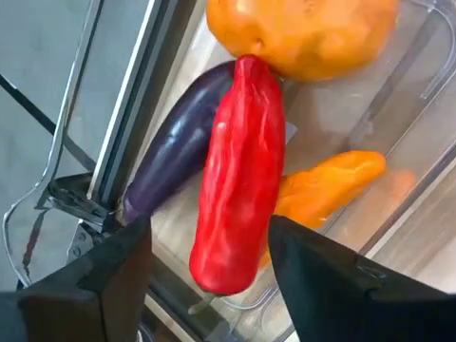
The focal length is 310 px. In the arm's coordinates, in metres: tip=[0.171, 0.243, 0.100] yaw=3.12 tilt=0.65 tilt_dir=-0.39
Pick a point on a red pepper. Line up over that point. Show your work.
Red pepper: at (240, 180)
Spot straight below the gripper: (266, 201)
Gap right in the picture ≈ -0.010 m
Gap up in the picture ≈ 0.011 m
Picture right, in the arm's axes = (cos(yaw), sin(yaw)) = (cos(3.12), sin(3.12)) = (-1.000, 0.022)
Picture up, in the arm's axes = (-sin(yaw), cos(yaw)) = (-0.022, -1.000)
Move = gap right × picture right + gap up × picture up = -0.010 × (-1.000, 0.022) + 0.011 × (-0.022, -1.000) = (0.010, -0.011) m
Goal = tip + move = (0.171, 0.243) + (0.010, -0.011) = (0.181, 0.232) m
Length of the move = √(0.010² + (-0.011)²) = 0.015 m
Lined up already (within 0.02 m)? 0.015 < 0.02, so yes
